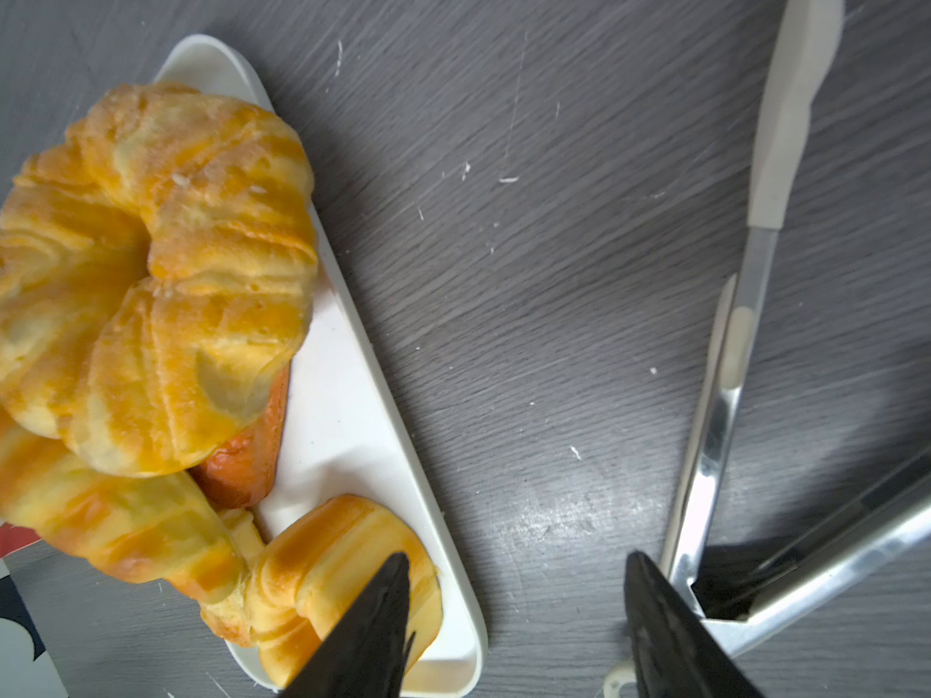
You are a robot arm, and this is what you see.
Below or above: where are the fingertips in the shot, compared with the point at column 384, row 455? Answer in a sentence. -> The fingertips appear below the point at column 384, row 455 in the shot.
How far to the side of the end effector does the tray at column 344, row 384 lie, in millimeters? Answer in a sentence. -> The left/right gap between the gripper fingers and the tray at column 344, row 384 measures 82 mm to the left.
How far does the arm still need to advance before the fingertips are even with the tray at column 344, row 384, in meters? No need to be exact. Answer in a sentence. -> The forward offset of the tray at column 344, row 384 from the gripper's fingertips along the tool axis is 0.10 m.
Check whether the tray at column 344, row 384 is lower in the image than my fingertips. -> No.
